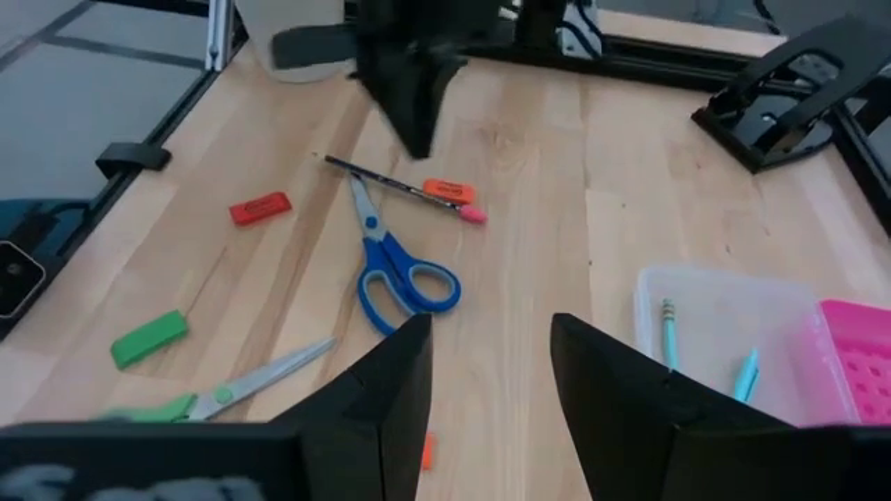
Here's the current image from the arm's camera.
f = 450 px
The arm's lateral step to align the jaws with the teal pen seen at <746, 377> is 8 inches right.
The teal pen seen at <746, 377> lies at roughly 13 inches from the camera.
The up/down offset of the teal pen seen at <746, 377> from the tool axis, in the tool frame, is 6 inches down.
